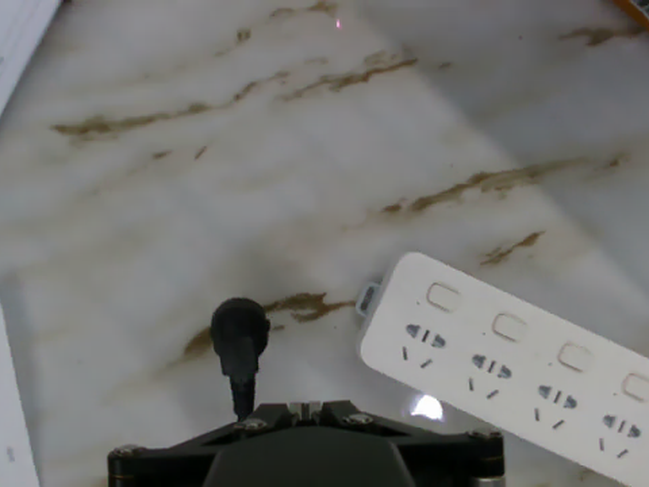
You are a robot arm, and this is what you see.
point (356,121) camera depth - 0.387 metres
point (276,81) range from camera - 0.385 metres
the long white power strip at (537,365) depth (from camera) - 0.357 metres
